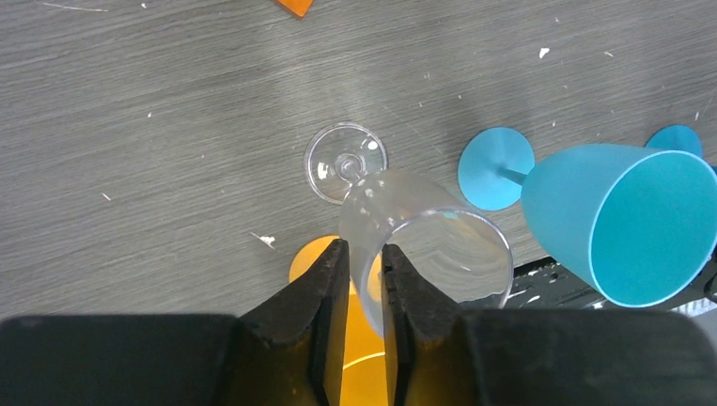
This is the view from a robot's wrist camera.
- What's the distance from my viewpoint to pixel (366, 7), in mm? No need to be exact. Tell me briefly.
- Somewhere near 300 millimeters.
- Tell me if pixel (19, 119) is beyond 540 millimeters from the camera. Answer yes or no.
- No
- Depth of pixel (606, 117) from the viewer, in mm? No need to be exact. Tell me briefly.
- About 364 millimeters from the camera.
